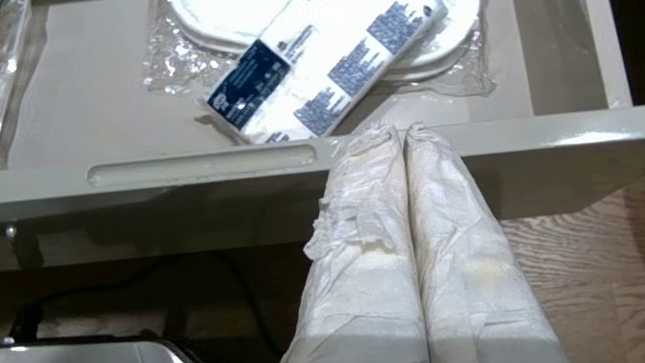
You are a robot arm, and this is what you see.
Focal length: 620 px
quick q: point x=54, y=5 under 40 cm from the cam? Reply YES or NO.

NO.

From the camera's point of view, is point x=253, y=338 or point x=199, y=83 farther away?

Point x=253, y=338.

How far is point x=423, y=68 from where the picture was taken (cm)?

50.0 cm.

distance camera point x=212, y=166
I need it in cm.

30.6 cm.

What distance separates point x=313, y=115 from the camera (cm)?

47.3 cm.

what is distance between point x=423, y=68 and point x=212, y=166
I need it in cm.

25.3 cm.

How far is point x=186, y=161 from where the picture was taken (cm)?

30.9 cm.

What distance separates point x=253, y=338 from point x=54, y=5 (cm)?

49.1 cm.

